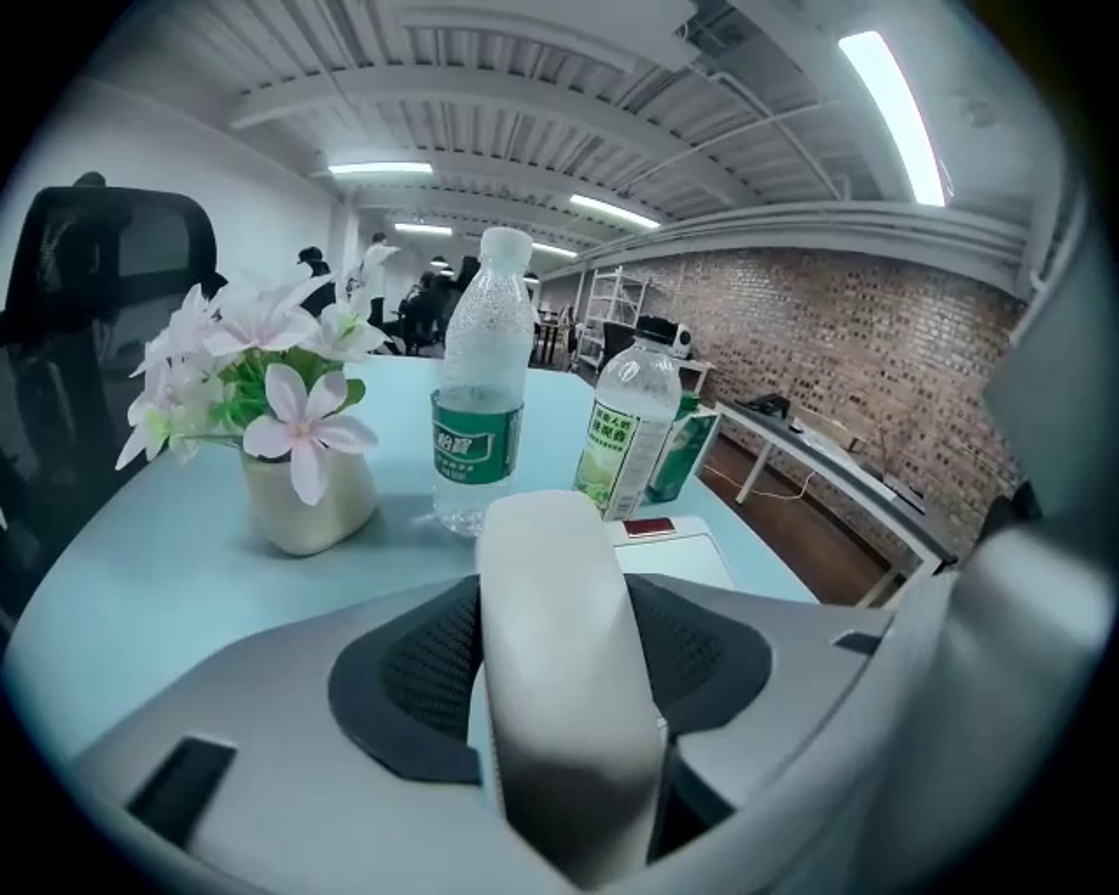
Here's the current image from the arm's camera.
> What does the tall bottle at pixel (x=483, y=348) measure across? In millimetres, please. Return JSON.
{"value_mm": 58}
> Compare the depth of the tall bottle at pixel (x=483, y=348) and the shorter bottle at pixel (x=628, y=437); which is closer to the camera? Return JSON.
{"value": "tall bottle"}
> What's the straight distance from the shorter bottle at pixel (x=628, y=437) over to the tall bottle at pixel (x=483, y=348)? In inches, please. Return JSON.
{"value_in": 4.6}
